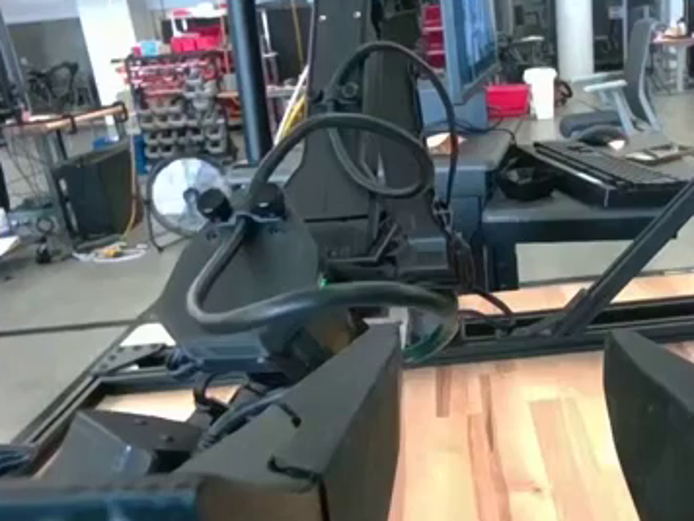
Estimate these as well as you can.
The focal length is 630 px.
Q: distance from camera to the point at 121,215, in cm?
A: Maybe 418.9 cm.
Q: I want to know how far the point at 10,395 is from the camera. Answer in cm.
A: Estimated at 255.9 cm.
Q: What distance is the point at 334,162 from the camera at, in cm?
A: 36.1 cm from the camera.
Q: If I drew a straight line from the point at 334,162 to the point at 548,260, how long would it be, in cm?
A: It comes to 68.3 cm.
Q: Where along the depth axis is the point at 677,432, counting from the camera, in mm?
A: I'd say 74 mm.
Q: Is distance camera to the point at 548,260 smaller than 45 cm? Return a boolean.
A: False
